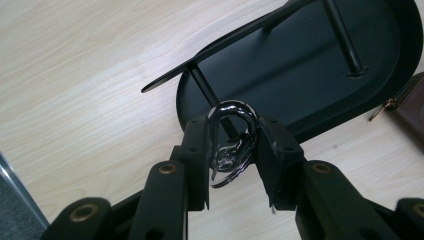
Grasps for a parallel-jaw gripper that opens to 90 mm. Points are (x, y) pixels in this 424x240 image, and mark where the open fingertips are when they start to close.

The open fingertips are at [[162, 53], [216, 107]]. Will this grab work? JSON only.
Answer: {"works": true}

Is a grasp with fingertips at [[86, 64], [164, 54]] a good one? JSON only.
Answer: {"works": false, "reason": "misses"}

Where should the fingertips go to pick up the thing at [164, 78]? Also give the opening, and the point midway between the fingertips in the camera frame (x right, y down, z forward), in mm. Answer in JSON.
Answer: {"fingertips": [[123, 86], [218, 76]], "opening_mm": 72, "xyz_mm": [-30, -29, 163]}

